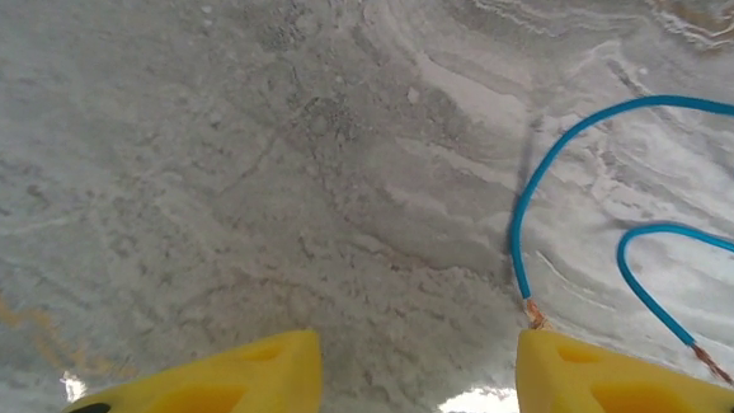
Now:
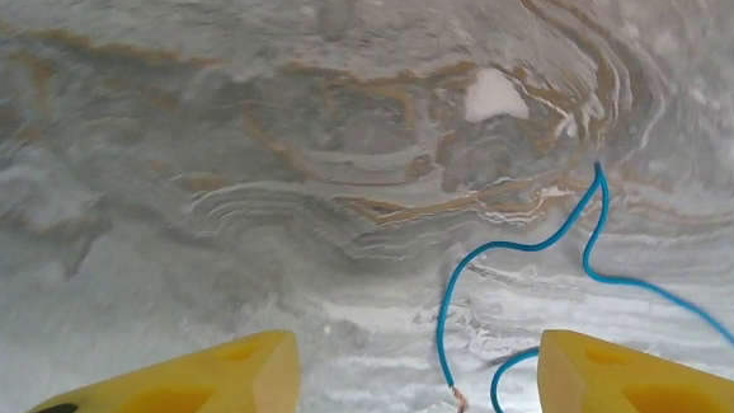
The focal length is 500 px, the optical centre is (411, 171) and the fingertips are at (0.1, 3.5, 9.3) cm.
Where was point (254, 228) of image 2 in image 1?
out of view
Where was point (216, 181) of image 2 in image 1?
out of view
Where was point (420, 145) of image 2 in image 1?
out of view
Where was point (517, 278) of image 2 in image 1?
[676, 117]
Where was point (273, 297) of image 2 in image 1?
[349, 20]
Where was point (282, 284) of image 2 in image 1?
[368, 5]
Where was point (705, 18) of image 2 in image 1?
out of view
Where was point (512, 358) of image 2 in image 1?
[641, 227]
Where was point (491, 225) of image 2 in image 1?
[664, 31]
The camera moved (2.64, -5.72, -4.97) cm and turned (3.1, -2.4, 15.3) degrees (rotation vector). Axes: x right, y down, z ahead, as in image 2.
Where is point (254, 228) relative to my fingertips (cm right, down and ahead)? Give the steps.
Match in image 1: out of view, so can't triangulate
Depth by eye ≈ 14.7 cm
Right of the camera = (x - centre x) · depth / focal length = (254 - 411) · 14.7 / 500 = -4.6 cm
Down from the camera = (y - centre y) · depth / focal length = (228 - 171) · 14.7 / 500 = 1.7 cm
From the fingertips = (right, down, depth) - fingertips = (-4.6, 1.7, 14.7) - (0.1, 3.5, 9.3) = (-4.7, -1.8, 5.4) cm
Between the fingers? no
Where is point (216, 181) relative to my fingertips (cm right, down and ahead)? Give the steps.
Match in image 1: out of view, so can't triangulate
Depth by eye ≈ 14.5 cm
Right of the camera = (x - centre x) · depth / focal length = (216 - 411) · 14.5 / 500 = -5.7 cm
Down from the camera = (y - centre y) · depth / focal length = (181 - 171) · 14.5 / 500 = 0.3 cm
From the fingertips = (right, down, depth) - fingertips = (-5.7, 0.3, 14.5) - (0.1, 3.5, 9.3) = (-5.8, -3.2, 5.2) cm
Between the fingers? no
